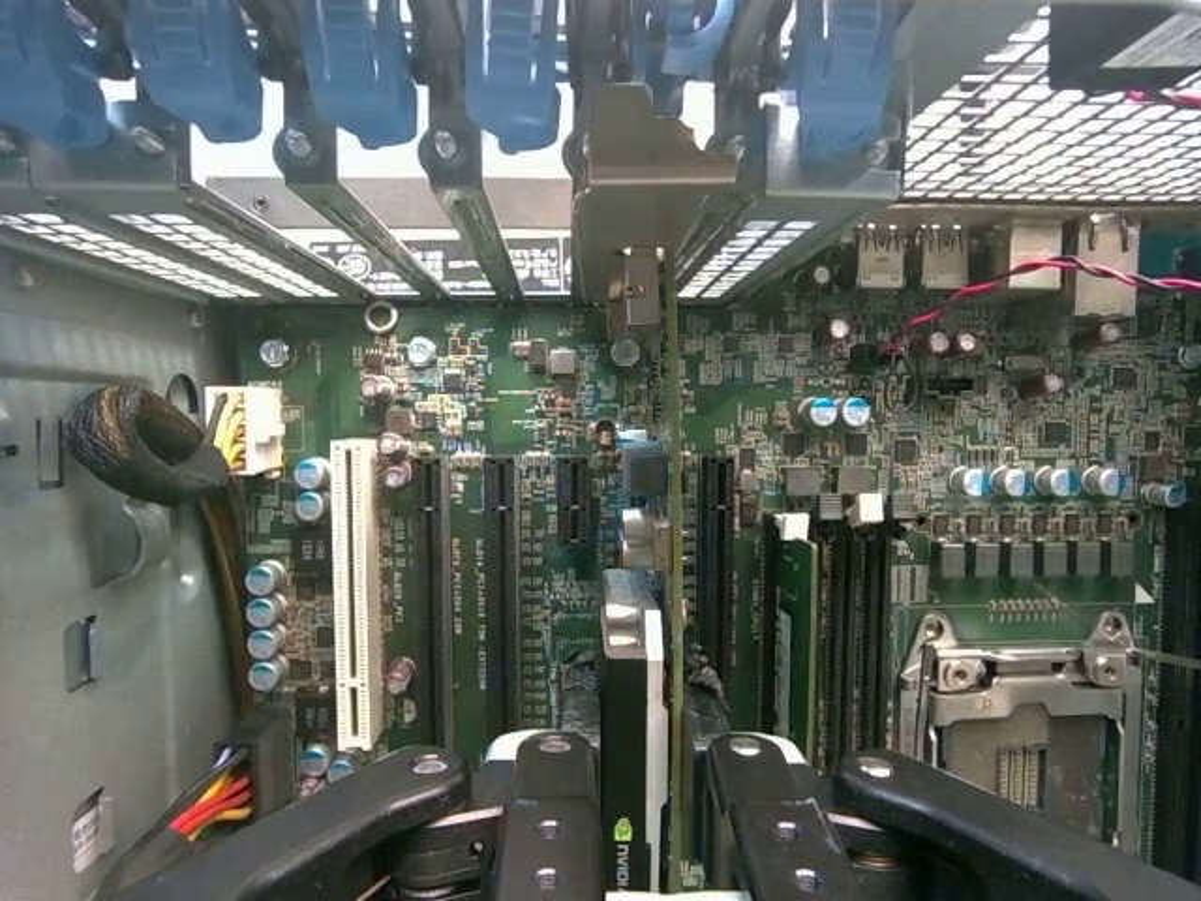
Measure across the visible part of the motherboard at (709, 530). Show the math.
Actual size ≈ 27.3 cm
Endpoints: (248, 498), (1162, 563)
Apparent size = √((1162 − 248)² + (563 − 498)²) = 916 px
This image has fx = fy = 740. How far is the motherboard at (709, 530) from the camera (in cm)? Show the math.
Distance = focal length × actual size / apparent size = 740 × 27.3 / 916 = 22.1 cm
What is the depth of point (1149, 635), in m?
0.224
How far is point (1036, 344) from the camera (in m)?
0.217
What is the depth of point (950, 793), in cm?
9.2
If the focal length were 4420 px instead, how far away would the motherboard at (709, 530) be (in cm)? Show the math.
Distance = focal length × actual size / apparent size = 4420 × 27.3 / 916 = 131.7 cm
